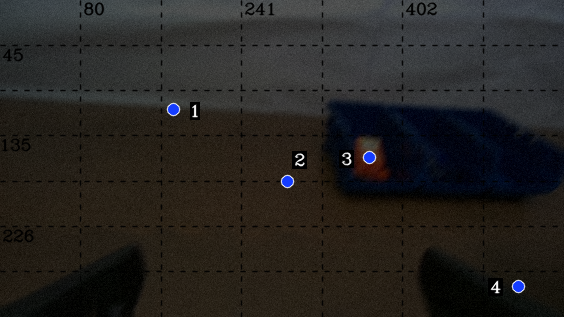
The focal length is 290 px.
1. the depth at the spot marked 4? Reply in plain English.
It's 292 millimetres away.
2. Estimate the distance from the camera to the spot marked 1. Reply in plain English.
It's about 595 millimetres away.
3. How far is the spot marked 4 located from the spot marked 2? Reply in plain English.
Close to 281 millimetres.
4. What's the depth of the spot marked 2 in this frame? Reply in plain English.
About 415 millimetres.
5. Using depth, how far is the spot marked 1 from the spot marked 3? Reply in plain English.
It's about 409 millimetres.
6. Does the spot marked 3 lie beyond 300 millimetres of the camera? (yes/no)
yes
